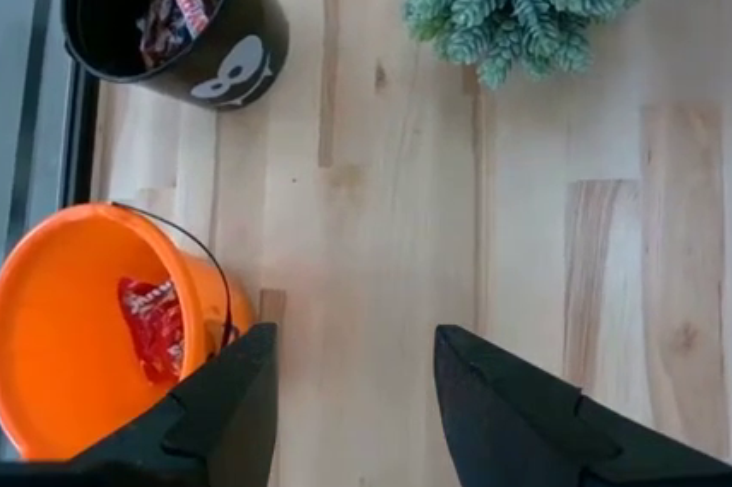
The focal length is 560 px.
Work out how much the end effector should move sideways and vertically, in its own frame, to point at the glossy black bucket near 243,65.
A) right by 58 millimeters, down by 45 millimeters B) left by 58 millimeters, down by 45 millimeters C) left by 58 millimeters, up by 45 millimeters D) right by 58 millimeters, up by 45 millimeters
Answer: C
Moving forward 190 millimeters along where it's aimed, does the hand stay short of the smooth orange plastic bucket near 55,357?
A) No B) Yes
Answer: B
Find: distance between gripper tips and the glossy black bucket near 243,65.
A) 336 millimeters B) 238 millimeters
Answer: A
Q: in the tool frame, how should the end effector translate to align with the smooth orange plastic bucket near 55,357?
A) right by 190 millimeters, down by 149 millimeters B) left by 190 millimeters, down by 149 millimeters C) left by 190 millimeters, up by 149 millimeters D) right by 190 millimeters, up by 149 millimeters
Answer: B
